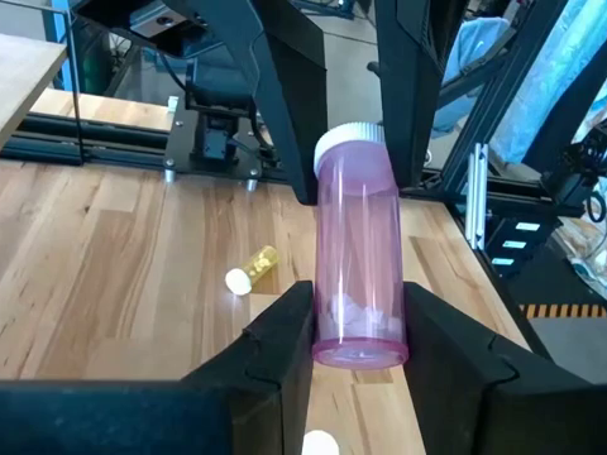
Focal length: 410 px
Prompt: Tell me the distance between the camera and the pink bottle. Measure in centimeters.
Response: Around 9.6cm.

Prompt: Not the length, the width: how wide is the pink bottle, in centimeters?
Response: Around 2.1cm.

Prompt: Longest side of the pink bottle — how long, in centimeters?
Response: Around 6.4cm.

